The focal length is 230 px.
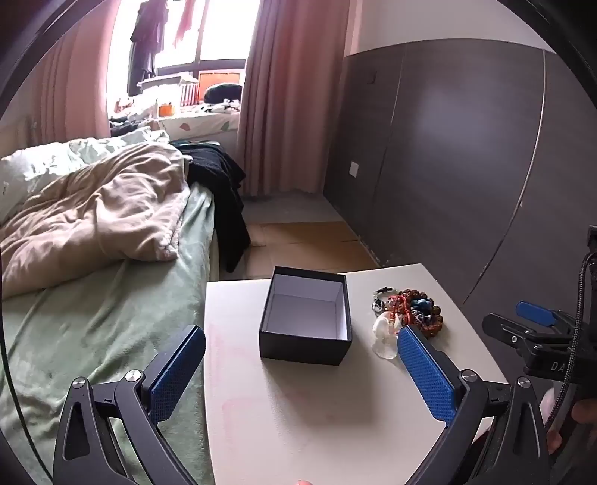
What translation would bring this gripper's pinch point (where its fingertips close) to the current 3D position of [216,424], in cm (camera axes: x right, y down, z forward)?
(-9.1, 14.6, 6.0)

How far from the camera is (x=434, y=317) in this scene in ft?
1.090

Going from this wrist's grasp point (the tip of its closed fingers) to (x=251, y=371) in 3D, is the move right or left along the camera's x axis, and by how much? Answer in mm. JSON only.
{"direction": "left", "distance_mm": 60}

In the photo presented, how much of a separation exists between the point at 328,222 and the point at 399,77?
1.024 m

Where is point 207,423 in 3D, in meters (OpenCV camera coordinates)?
(-0.102, 0.180, 0.189)

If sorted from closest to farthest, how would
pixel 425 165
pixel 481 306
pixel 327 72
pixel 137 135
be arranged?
pixel 481 306, pixel 425 165, pixel 137 135, pixel 327 72

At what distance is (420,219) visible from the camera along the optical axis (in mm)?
881

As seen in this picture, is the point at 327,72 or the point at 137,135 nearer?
the point at 137,135

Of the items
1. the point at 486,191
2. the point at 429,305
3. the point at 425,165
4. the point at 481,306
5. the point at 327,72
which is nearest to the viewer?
the point at 429,305

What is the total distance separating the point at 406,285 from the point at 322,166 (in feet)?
4.870

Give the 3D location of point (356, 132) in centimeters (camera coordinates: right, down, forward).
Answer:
(35.4, -80.6, 127.0)

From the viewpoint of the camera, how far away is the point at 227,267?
3.459ft

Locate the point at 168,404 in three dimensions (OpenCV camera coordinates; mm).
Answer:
(-48, 53, 61)

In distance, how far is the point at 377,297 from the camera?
377 millimetres

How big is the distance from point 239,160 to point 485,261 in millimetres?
1506

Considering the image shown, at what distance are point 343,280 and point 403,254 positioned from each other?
2.650 feet

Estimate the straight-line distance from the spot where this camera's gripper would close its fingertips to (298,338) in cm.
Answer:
12.2

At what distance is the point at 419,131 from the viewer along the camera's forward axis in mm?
791

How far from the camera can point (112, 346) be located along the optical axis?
22.8 centimetres

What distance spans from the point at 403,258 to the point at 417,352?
3.386 feet

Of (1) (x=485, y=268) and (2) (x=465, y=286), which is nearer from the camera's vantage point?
(1) (x=485, y=268)

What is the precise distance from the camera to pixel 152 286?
0.333 metres

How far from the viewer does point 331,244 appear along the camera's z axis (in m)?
1.315

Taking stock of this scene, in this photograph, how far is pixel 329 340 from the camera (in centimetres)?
24.0

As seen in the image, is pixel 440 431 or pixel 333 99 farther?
pixel 333 99

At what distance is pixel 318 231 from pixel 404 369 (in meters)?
1.192

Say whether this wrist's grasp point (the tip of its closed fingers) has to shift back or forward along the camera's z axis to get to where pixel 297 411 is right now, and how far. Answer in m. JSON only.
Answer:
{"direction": "forward", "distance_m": 0.090}
